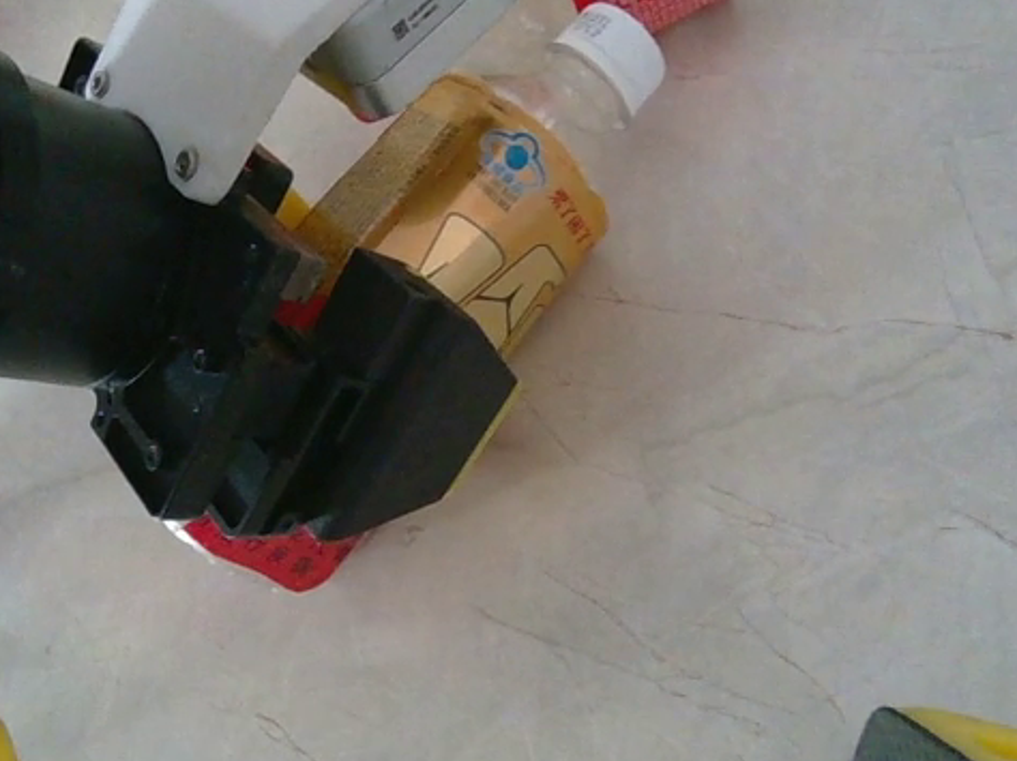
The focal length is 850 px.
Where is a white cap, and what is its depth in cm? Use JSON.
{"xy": [608, 35], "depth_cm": 22.6}
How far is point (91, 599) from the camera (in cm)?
30.6
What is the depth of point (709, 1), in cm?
25.3
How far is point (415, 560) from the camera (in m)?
0.248
